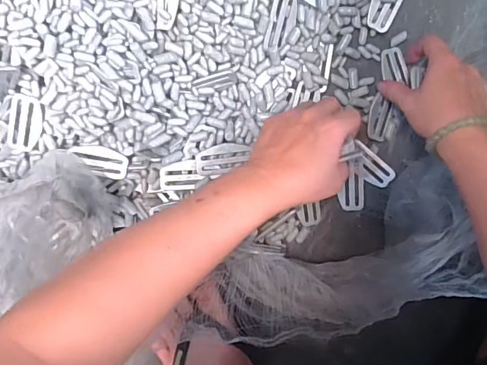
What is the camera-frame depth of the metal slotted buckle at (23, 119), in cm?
41.8
